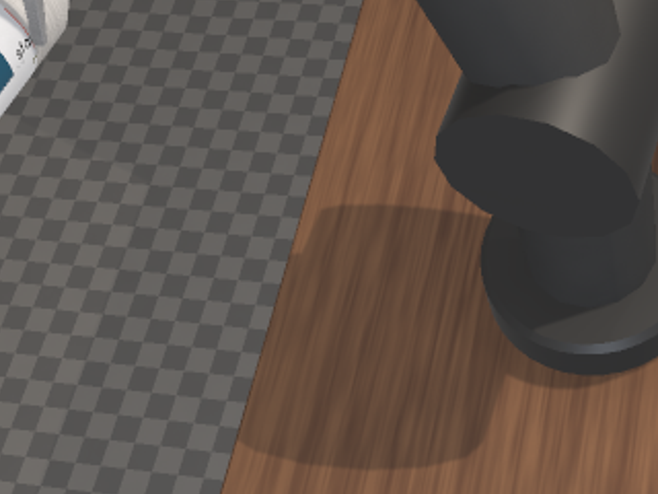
Compute the depth of the surface at column 58, row 217 in camera coordinates.
Around 200.9 centimeters.

Tell me the distance from the viewpoint to the surface at column 630, row 132.
Looks like 57.3 centimeters.

How far does the surface at column 89, row 103 sit from the surface at column 58, row 217?
It comes to 20.1 centimeters.

